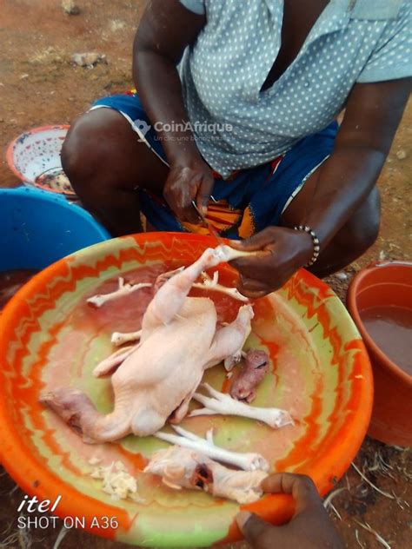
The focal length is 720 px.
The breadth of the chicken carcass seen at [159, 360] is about 18.3cm.
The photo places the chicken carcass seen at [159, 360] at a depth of 103.3cm.
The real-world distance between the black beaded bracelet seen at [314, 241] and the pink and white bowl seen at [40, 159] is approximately 90.3cm.
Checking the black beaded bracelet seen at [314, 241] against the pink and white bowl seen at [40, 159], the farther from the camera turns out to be the pink and white bowl.
